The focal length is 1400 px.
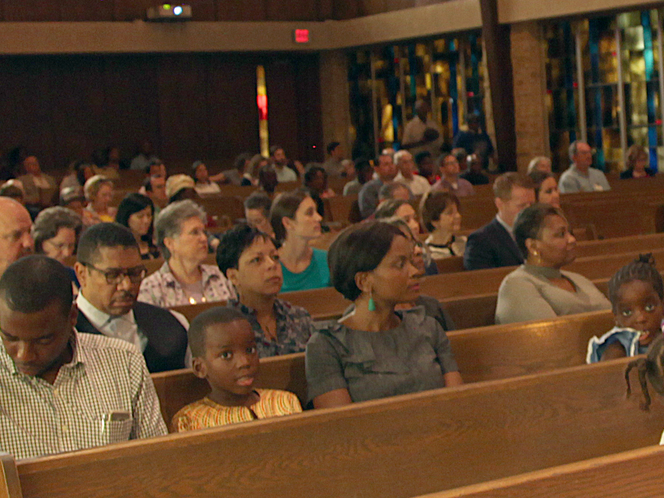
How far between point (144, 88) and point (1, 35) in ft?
8.20

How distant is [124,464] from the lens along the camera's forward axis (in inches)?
103

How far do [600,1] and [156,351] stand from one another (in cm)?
1143

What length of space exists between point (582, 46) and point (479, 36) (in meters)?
1.69

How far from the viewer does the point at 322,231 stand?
9.77m

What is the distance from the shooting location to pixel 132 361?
3266 millimetres

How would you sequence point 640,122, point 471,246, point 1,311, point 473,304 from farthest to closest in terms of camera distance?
point 640,122
point 471,246
point 473,304
point 1,311

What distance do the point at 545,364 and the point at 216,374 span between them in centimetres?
136

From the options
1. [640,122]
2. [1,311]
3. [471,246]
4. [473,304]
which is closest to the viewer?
[1,311]

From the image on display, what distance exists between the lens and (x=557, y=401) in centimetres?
322

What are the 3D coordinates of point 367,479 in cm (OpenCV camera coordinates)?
(7, 48, 291)

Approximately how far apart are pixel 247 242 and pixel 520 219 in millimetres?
1180

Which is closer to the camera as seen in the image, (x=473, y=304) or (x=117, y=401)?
(x=117, y=401)

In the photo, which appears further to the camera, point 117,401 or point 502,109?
point 502,109

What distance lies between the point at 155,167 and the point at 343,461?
8565 mm

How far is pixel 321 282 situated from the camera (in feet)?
19.4

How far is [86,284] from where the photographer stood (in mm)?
3879

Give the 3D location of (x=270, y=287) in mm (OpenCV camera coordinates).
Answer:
(-181, 116, 4192)

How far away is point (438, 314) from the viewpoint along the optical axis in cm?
424

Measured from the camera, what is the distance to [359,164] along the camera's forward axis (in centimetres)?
1313

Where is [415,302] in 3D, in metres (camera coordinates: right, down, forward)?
(0.25, 0.16, 4.15)

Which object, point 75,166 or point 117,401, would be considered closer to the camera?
point 117,401

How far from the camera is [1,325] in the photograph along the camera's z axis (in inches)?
119
